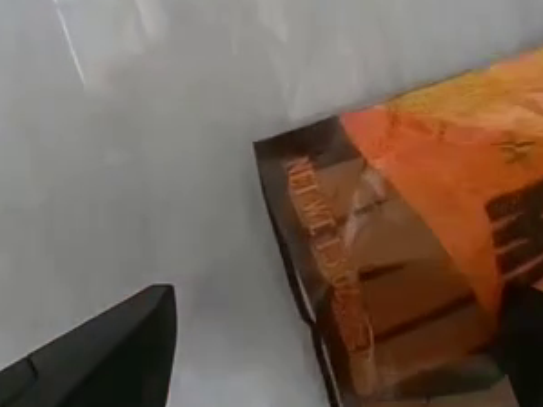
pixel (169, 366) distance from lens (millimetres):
100
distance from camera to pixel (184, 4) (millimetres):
112
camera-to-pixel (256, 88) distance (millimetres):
116
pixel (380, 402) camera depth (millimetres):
106
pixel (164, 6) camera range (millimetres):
111
